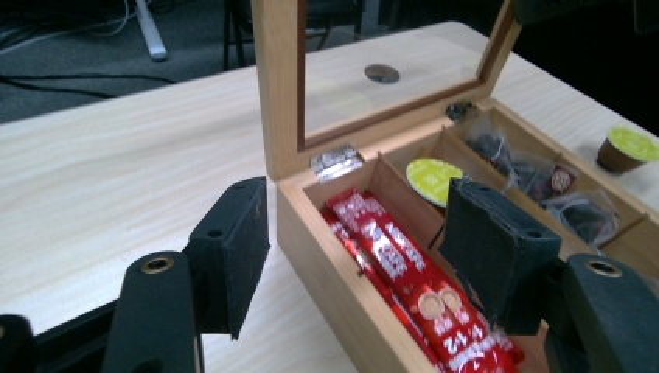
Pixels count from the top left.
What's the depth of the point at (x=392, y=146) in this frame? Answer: around 25.8 cm
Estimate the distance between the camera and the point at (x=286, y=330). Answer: around 23.4 cm
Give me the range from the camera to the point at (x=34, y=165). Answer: around 30.0 cm
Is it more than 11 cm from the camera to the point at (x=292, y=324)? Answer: yes
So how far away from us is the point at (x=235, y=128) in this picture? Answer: around 36.0 cm
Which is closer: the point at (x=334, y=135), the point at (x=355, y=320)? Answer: the point at (x=355, y=320)
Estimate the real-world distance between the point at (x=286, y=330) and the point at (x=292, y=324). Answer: around 0.6 cm
